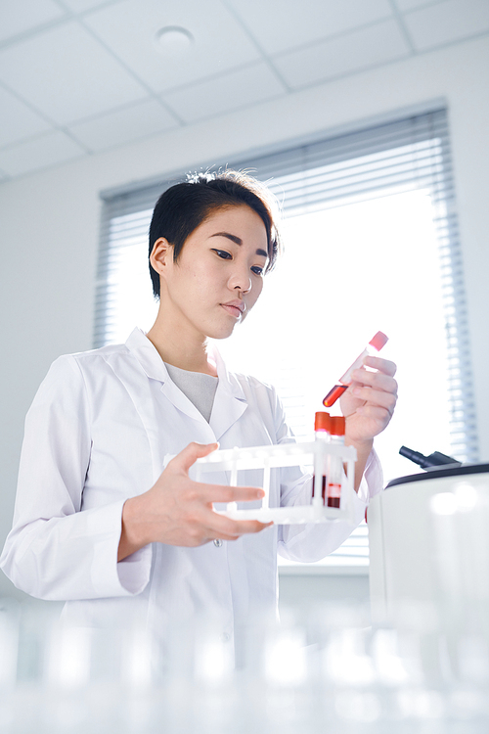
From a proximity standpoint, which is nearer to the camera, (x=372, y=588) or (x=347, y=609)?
(x=347, y=609)

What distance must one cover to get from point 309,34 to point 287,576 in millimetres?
1849

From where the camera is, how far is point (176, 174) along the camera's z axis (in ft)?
8.33

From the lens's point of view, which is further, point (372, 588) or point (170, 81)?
point (170, 81)

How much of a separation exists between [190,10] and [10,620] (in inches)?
82.0

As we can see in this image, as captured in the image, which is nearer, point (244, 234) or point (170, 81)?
point (244, 234)

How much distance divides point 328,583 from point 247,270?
125cm

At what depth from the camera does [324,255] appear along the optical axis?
2215mm

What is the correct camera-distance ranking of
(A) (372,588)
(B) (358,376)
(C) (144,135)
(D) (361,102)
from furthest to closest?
(C) (144,135) → (D) (361,102) → (B) (358,376) → (A) (372,588)

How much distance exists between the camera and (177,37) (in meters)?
2.05

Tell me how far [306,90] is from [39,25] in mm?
998

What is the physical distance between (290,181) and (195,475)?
188 centimetres

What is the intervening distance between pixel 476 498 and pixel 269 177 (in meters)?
2.08

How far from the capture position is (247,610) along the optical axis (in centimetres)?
92

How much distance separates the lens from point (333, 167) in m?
2.25

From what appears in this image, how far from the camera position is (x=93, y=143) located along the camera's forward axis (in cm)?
267

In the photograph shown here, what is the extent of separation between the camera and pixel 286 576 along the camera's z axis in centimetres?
200

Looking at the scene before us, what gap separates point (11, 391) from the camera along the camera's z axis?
266cm

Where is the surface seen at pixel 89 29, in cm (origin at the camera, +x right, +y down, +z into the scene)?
(-54, -116, 205)

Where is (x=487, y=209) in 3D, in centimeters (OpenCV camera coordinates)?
(79, -51, 193)

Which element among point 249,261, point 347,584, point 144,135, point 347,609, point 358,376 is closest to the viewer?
point 347,609

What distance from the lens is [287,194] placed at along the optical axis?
2320 millimetres

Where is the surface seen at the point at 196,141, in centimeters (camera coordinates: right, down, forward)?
(-21, -97, 254)
